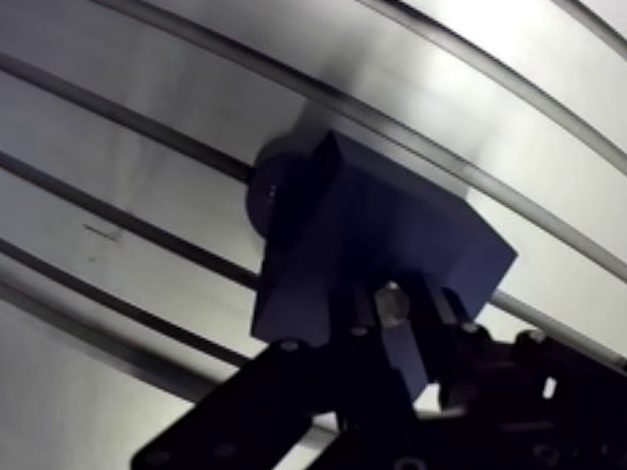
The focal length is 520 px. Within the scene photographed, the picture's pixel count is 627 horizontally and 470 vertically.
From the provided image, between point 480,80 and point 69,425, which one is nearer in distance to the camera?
point 480,80

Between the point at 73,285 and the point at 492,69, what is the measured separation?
0.249 meters

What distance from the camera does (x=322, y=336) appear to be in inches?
7.61

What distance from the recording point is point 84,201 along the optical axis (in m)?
0.252

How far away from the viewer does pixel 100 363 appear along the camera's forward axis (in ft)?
0.895

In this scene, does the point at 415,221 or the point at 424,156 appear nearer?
the point at 415,221

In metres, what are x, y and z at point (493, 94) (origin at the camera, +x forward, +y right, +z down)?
(0.228, 0.085, -0.066)

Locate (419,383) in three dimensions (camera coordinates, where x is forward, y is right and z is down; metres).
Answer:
(0.205, 0.044, 0.061)

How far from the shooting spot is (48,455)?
1.001ft

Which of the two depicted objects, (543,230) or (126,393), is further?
(126,393)

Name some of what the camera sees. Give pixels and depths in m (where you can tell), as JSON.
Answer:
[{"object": "block", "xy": [379, 241], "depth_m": 0.183}, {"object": "dark round feature", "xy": [268, 201], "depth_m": 0.236}, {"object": "small shiny bolt", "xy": [390, 302]}]

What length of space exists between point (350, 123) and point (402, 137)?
0.027 meters

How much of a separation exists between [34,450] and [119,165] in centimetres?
21.9

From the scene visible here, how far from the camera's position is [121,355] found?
28.3cm

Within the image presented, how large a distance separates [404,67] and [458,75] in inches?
1.02

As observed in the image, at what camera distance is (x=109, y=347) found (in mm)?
283

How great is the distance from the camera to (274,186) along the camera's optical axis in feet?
0.764

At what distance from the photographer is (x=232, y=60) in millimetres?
228
